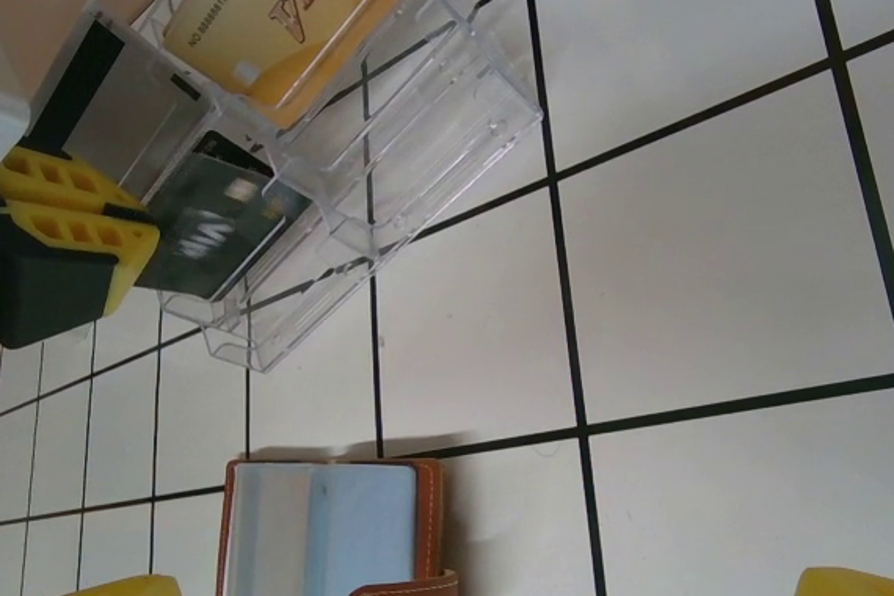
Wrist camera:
In the robot's view, is one of the tiles narrower than 7 centimetres? Write 1 for yes and 0 for no.
0
Down or up in the picture: which way must the holder near x=325, y=574 go to end up at the tiles?
up
For the tiles, the stationary target, which direction must the holder near x=325, y=574 be moved horizontally in the image?
right
